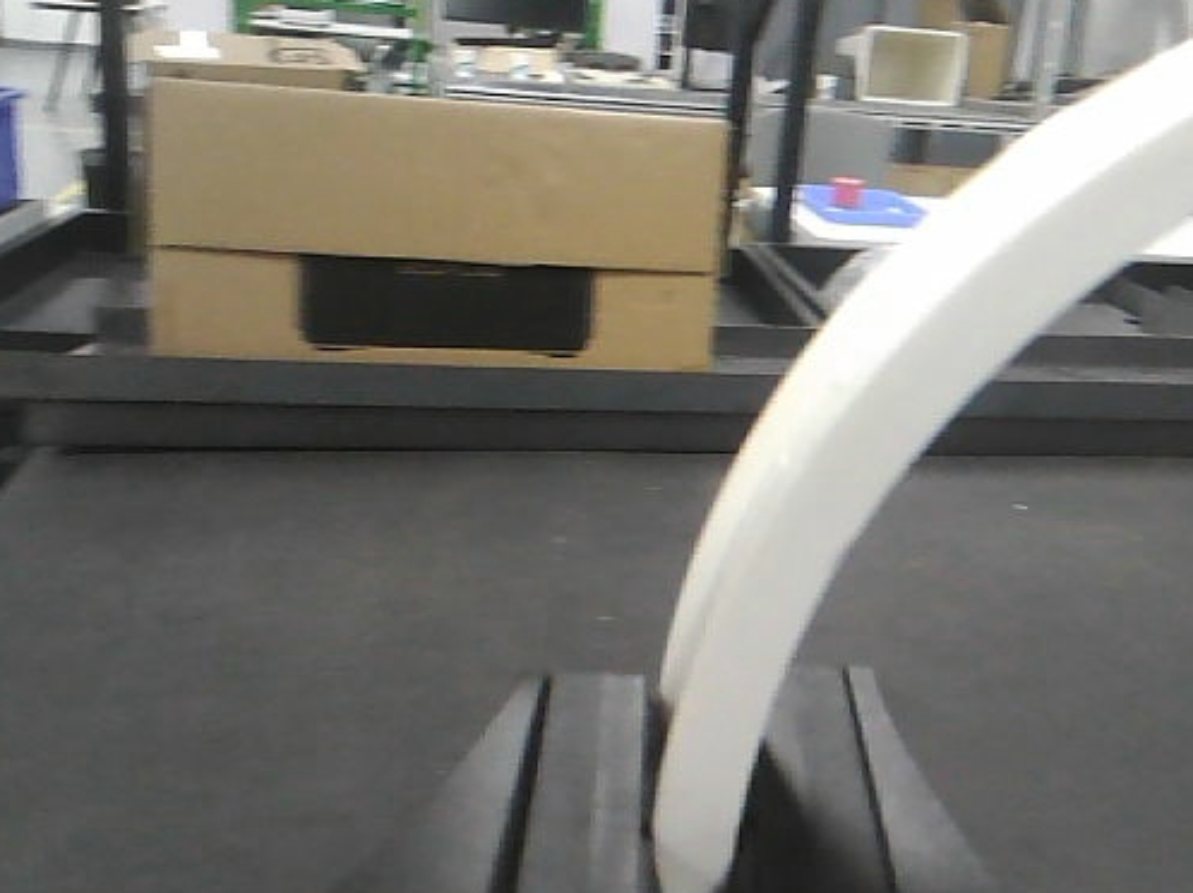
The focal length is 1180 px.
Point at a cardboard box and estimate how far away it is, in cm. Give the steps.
Pixel: (294, 193)
Opposite edges: (153, 216), (719, 236)
Apparent span = √((719 - 153)² + (236 - 216)²) = 566 px
True span ≈ 45.1 cm
Distance from the camera = focal length × true span / apparent span = 1180 × 45.1 / 566 = 94.0 cm
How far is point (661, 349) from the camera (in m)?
1.04
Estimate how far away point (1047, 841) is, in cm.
61.5
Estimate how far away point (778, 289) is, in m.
1.76
